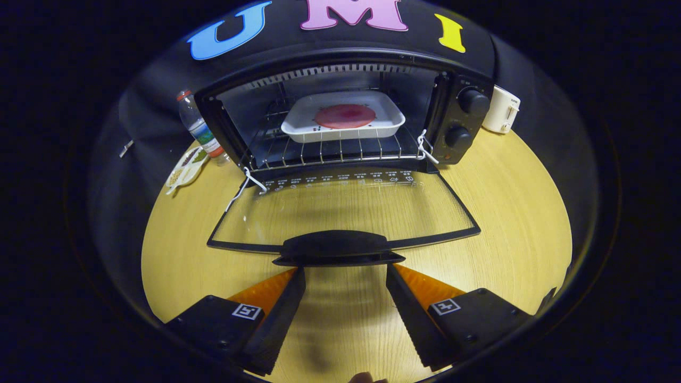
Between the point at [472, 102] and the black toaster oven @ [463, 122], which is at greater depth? the black toaster oven @ [463, 122]
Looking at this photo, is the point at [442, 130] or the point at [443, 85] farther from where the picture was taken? the point at [442, 130]
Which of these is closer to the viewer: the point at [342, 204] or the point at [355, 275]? the point at [355, 275]
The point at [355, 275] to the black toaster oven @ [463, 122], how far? 23.8 cm
